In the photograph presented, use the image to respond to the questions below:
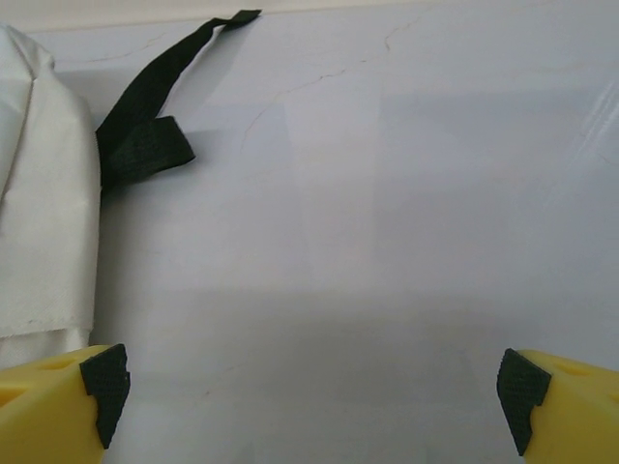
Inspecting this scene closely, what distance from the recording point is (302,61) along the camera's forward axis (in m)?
0.303

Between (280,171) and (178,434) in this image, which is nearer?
(178,434)

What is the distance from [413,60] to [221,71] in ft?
0.499

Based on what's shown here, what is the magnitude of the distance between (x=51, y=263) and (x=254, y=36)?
0.859 feet

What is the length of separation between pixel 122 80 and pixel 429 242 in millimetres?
279

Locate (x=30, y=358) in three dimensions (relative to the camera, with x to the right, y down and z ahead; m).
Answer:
(-0.113, 0.051, 0.153)

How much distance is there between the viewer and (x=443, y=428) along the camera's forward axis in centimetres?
13.6

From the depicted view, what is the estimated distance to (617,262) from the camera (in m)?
0.170

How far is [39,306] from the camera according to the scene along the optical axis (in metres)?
0.160

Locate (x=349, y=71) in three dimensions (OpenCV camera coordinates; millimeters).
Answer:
(32, -123, 289)

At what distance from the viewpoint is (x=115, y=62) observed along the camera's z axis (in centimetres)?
33.2

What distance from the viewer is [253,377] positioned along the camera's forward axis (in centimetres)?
15.4

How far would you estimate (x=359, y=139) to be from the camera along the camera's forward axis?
0.782 feet

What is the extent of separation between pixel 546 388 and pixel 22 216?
0.218m

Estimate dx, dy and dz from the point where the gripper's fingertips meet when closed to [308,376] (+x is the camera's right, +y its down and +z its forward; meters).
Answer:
(-0.001, 0.024, 0.058)

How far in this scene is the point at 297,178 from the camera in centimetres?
22.2

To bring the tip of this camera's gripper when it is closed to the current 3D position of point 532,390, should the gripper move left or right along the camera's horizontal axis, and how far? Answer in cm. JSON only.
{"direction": "right", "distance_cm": 4.7}

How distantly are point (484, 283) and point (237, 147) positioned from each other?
16.4 cm

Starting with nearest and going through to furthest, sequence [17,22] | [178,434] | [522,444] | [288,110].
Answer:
[522,444] → [178,434] → [288,110] → [17,22]

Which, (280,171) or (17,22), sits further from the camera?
(17,22)

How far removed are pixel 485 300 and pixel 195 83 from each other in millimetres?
258

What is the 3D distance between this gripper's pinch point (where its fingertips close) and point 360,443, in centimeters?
6.2

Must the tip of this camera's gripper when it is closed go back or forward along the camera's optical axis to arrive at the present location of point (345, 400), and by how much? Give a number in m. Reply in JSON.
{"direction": "forward", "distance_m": 0.051}

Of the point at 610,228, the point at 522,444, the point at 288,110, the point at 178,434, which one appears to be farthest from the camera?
the point at 288,110

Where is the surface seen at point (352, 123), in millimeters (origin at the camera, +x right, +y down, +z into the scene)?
(29, -71, 249)

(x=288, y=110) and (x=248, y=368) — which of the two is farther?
(x=288, y=110)

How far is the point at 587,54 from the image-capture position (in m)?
0.273
